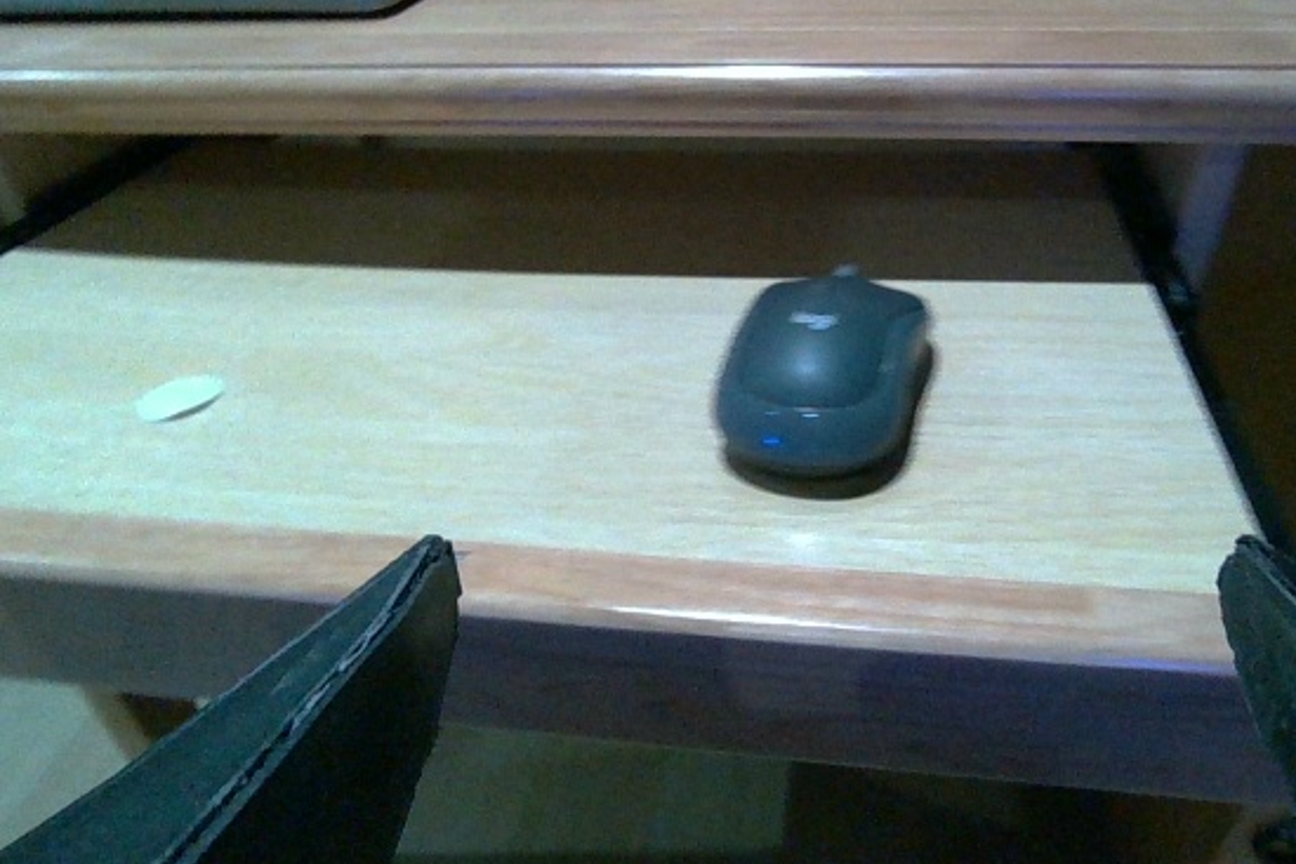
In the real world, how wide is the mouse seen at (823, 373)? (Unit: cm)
Close to 5.8 cm.
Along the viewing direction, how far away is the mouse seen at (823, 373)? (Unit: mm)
Somewhere near 258 mm.
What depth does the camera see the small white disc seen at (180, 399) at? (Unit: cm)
It's 32.0 cm away.
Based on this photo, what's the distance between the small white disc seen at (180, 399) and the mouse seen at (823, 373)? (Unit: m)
Just about 0.225 m.
